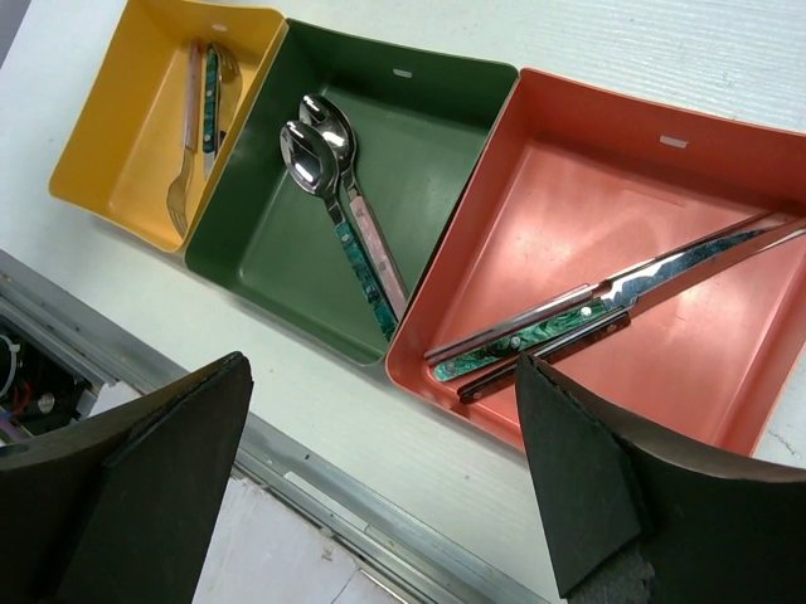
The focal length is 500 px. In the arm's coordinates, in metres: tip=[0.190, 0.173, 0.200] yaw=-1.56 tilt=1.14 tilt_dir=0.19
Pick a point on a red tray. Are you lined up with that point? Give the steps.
Red tray: at (595, 181)
Where the gripper would land if lowered vertically: (500, 393)
Error right in the image ≈ 0.066 m
Error up in the image ≈ 0.135 m
Image right, in the arm's axes = (cos(yaw), sin(yaw)) = (cos(-1.56), sin(-1.56)) = (0.011, -1.000)
Image up, in the arm's axes = (-sin(yaw), cos(yaw)) = (1.000, 0.011)
Move = error right × image right + error up × image up = 0.066 × (0.011, -1.000) + 0.135 × (1.000, 0.011) = (0.136, -0.065) m
Goal = tip + move = (0.190, 0.173) + (0.136, -0.065) = (0.326, 0.108) m
Distance to move = √(0.136² + (-0.065)²) = 0.151 m
Lined up (within 0.02 m)? 0.151 ≥ 0.02, so no
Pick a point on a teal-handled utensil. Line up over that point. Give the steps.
Teal-handled utensil: at (311, 164)
Where the gripper would land if lowered vertically: (500, 393)
Error right in the image ≈ -0.134 m
Error up in the image ≈ 0.174 m
Image right, in the arm's axes = (cos(yaw), sin(yaw)) = (cos(-1.56), sin(-1.56)) = (0.011, -1.000)
Image up, in the arm's axes = (-sin(yaw), cos(yaw)) = (1.000, 0.011)
Move = error right × image right + error up × image up = -0.134 × (0.011, -1.000) + 0.174 × (1.000, 0.011) = (0.173, 0.136) m
Goal = tip + move = (0.190, 0.173) + (0.173, 0.136) = (0.363, 0.309) m
Distance to move = √(0.173² + 0.136²) = 0.220 m
Lined up before moving (within 0.02 m)? 0.220 ≥ 0.02, so no
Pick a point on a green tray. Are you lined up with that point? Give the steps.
Green tray: at (421, 110)
Where the gripper would land if lowered vertically: (500, 393)
Error right in the image ≈ -0.051 m
Error up in the image ≈ 0.212 m
Image right, in the arm's axes = (cos(yaw), sin(yaw)) = (cos(-1.56), sin(-1.56)) = (0.011, -1.000)
Image up, in the arm's axes = (-sin(yaw), cos(yaw)) = (1.000, 0.011)
Move = error right × image right + error up × image up = -0.051 × (0.011, -1.000) + 0.212 × (1.000, 0.011) = (0.211, 0.053) m
Goal = tip + move = (0.190, 0.173) + (0.211, 0.053) = (0.401, 0.226) m
Distance to move = √(0.211² + 0.053²) = 0.218 m
Lined up (within 0.02 m)? 0.218 ≥ 0.02, so no
